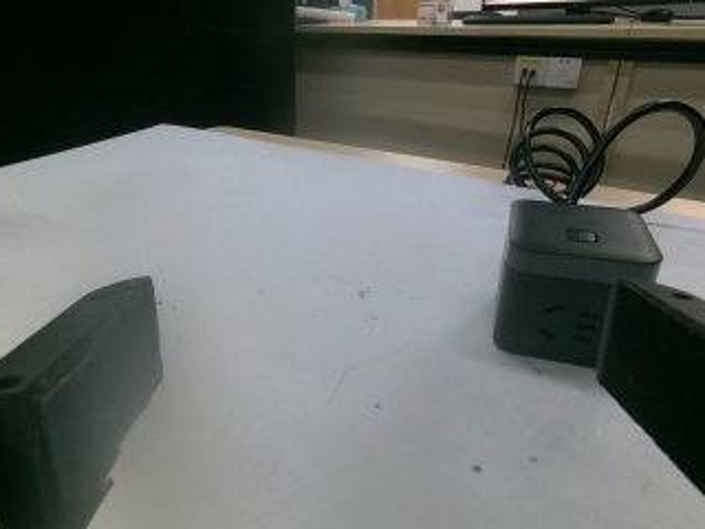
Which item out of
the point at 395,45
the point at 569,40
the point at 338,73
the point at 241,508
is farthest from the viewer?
the point at 338,73

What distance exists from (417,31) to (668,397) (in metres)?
1.522

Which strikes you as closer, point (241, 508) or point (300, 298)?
point (241, 508)

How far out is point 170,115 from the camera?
1093 millimetres

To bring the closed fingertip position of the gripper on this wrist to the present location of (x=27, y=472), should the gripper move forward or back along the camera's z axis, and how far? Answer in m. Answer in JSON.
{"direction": "back", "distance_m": 0.058}

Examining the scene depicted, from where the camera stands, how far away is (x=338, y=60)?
165.3 centimetres

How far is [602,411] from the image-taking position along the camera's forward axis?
19.9 centimetres

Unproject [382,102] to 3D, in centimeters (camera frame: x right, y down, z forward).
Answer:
(10.0, -55.2, 163.6)

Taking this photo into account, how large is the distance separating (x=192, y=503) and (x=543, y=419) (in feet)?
0.450

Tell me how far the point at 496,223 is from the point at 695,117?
5.33 inches

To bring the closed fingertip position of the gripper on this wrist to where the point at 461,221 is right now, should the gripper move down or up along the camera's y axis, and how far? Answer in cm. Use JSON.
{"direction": "up", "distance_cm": 3.9}

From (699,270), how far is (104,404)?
342mm

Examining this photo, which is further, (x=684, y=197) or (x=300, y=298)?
(x=684, y=197)

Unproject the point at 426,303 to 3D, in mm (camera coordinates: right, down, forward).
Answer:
(41, 21, 269)

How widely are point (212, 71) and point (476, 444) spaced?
3.939 feet

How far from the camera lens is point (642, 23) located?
4.077ft

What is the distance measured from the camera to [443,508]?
16.2cm

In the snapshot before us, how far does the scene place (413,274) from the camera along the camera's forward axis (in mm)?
296

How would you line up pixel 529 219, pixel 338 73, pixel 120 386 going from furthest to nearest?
pixel 338 73, pixel 529 219, pixel 120 386

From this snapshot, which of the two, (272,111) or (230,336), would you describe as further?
(272,111)

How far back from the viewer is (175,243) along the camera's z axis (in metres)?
0.340

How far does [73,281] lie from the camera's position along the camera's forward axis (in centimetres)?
29.5

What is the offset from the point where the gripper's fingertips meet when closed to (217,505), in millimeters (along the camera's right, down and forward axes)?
(-51, 77, 50)

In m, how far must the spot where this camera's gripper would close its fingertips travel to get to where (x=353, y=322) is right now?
0.143

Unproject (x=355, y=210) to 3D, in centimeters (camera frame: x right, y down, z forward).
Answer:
(0.2, -4.3, 38.4)

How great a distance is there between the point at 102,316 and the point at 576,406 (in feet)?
0.634

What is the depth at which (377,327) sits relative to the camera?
0.251m
